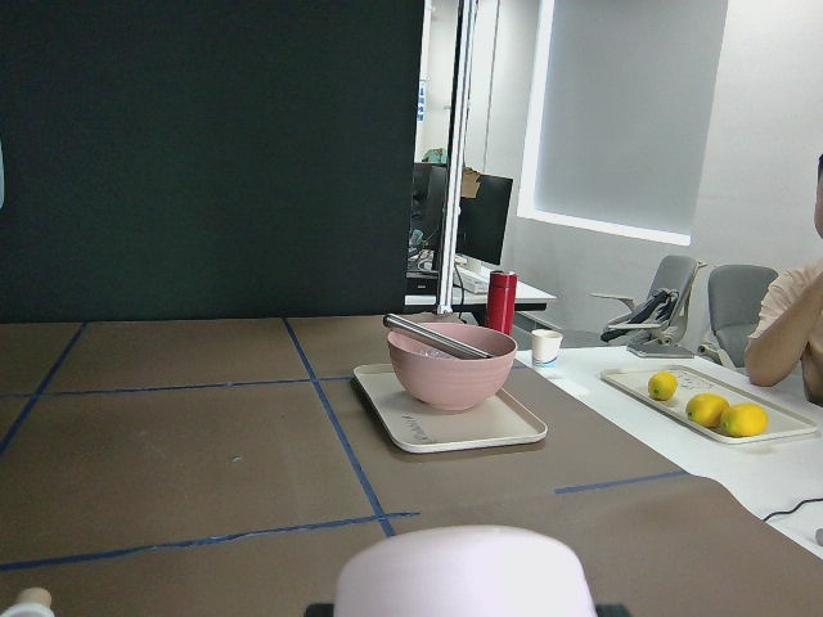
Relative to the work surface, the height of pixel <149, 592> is 0.0 centimeters.
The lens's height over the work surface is 35.5 centimeters.
